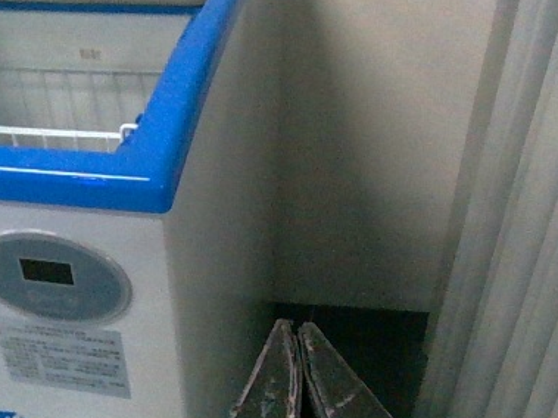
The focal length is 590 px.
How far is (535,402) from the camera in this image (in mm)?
652

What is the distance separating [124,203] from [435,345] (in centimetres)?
71.4

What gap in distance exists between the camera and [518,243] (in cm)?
69.3

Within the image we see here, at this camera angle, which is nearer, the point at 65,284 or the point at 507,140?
the point at 65,284

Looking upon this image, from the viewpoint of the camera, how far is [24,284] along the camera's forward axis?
1.232 ft

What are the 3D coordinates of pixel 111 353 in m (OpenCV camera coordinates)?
(-0.116, 0.100, 0.397)

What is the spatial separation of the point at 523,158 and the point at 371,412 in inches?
26.77

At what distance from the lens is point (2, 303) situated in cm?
38.7

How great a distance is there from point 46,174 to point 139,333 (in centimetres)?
12.4

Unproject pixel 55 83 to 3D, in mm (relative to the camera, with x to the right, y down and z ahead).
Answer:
(-337, -190, 864)

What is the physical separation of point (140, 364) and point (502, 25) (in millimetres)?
661

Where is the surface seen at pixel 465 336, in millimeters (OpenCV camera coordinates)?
(271, 186, 868)

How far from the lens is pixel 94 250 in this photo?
35.4 centimetres

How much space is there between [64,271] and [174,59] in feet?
0.58

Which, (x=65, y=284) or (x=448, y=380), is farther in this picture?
(x=448, y=380)

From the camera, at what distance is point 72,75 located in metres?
0.85

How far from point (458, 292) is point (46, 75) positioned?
2.253 ft

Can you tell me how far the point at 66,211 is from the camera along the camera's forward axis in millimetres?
340

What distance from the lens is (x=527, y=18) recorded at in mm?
667

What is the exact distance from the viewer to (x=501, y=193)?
29.74 inches
